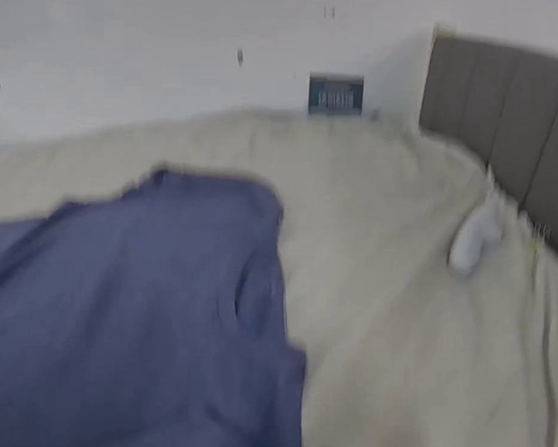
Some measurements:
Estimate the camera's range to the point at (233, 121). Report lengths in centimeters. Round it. The depth is 114 centimeters.
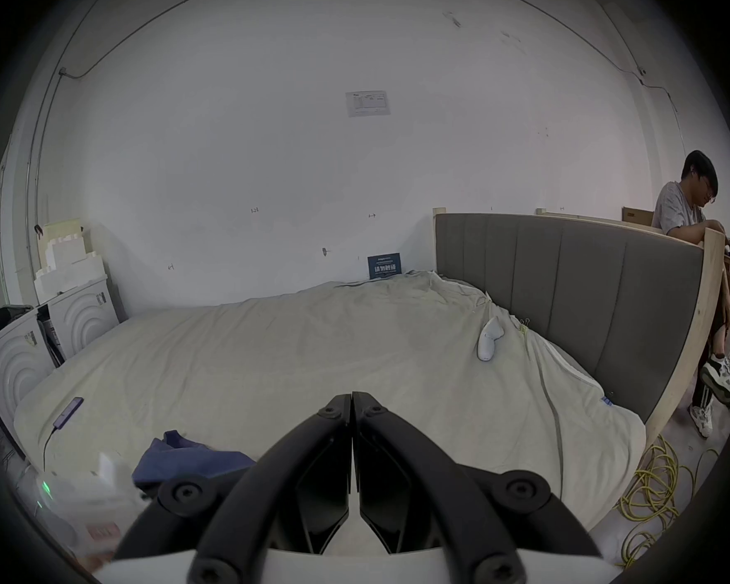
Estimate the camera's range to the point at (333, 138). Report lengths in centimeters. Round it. The depth is 104 centimeters.
